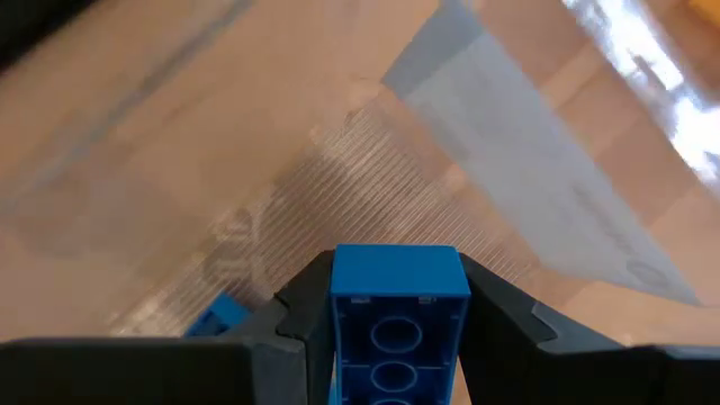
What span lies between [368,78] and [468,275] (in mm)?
119

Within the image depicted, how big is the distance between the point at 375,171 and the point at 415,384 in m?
0.10

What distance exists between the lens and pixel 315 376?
6.8 cm

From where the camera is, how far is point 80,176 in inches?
5.92

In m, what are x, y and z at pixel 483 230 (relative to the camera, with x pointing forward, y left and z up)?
(0.182, -0.060, -0.012)

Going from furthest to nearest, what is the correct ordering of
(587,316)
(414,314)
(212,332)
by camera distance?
(587,316), (212,332), (414,314)

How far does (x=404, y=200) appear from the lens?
0.17 metres

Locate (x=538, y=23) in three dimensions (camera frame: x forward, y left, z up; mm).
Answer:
(191, -92, 97)

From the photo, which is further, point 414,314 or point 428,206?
point 428,206

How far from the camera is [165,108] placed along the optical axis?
0.518 feet

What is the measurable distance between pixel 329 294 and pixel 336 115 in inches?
4.37

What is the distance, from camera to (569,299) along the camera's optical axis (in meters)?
0.19

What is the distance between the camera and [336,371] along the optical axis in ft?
0.29

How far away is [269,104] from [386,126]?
55 millimetres

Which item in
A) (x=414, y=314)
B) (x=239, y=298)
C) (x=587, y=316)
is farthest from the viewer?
(x=587, y=316)

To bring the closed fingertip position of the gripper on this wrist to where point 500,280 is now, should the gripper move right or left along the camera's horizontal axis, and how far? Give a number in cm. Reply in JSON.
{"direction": "right", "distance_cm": 2.1}

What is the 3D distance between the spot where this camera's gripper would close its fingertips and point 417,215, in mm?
70

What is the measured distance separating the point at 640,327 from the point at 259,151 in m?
0.23

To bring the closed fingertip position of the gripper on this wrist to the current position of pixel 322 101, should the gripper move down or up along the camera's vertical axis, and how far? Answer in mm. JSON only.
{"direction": "up", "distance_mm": 68}

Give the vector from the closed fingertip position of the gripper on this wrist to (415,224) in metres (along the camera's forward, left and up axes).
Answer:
(0.067, -0.015, 0.010)

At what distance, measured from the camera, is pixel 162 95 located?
0.16m

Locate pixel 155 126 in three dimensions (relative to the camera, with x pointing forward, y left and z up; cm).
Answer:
(15.7, 9.0, 3.4)

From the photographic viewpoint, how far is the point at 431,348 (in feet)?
0.28

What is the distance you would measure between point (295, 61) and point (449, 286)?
0.13 metres

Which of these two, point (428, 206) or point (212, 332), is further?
point (428, 206)

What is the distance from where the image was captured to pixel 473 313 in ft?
0.27
